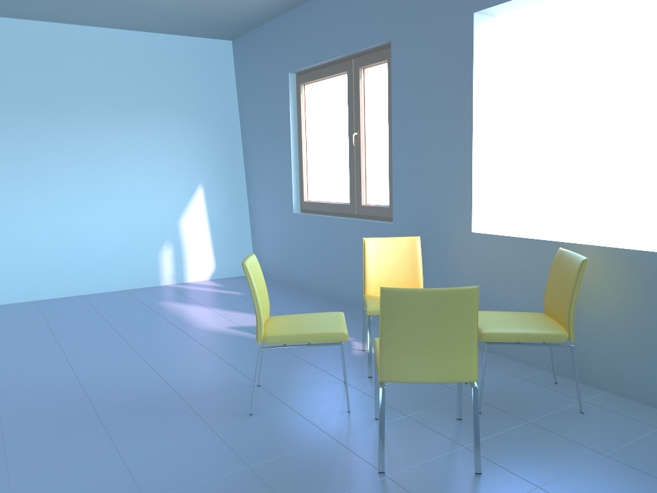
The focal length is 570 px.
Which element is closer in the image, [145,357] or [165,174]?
[145,357]

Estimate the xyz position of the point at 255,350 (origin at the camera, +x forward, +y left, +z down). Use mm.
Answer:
(3567, 456, 650)

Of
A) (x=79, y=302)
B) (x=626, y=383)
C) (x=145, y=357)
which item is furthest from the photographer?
(x=79, y=302)

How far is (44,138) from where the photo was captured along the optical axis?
5.13 metres

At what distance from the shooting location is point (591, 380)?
112 inches

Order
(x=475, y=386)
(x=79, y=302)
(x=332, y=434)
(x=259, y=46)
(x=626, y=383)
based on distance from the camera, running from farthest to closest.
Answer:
(x=259, y=46) → (x=79, y=302) → (x=626, y=383) → (x=332, y=434) → (x=475, y=386)

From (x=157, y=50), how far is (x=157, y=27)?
0.28 metres

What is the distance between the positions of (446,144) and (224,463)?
7.53ft

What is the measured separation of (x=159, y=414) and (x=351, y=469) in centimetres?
102

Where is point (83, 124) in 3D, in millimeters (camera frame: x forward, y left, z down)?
(5301, 2286, -1133)

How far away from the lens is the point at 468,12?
3.29 metres

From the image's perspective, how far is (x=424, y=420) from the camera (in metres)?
2.52

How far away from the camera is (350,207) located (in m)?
4.59

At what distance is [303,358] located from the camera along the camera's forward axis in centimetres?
338

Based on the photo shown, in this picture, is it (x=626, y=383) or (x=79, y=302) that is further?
(x=79, y=302)

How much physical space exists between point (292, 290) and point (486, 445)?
10.5 ft

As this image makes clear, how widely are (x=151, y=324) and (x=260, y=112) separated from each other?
2493mm

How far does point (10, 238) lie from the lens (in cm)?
500

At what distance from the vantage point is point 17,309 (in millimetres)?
4838

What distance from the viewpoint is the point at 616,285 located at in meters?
2.69

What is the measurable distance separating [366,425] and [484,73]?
2.13 metres

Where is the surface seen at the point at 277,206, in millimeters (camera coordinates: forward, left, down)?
(5569, 499, -392)

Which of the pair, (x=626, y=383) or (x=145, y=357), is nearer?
(x=626, y=383)
